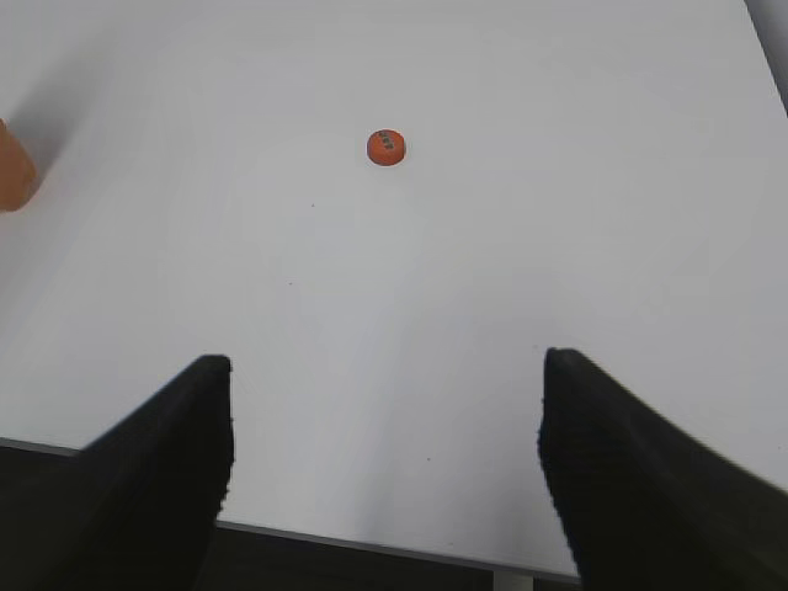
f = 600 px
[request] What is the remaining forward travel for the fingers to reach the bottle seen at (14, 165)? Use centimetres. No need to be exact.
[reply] about 33 centimetres
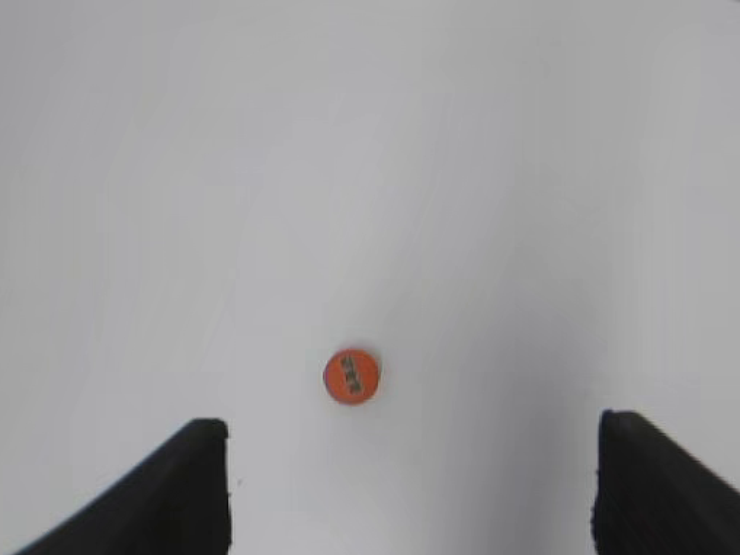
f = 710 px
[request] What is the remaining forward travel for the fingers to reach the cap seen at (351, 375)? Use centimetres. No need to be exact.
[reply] about 23 centimetres
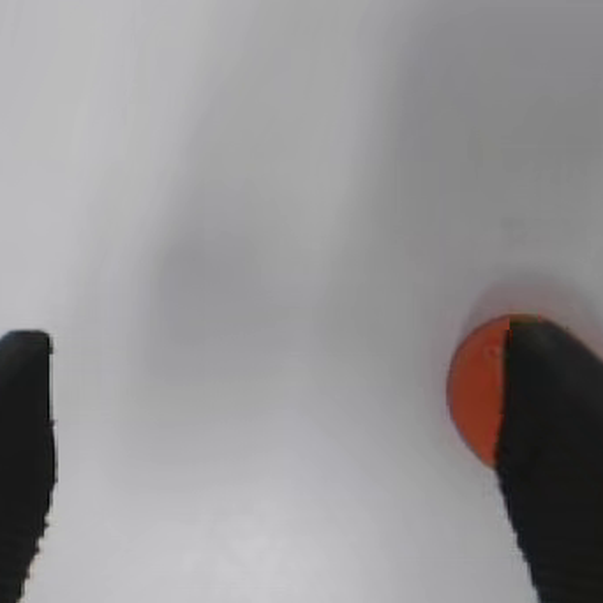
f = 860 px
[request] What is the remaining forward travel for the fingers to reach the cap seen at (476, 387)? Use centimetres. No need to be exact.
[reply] about 4 centimetres
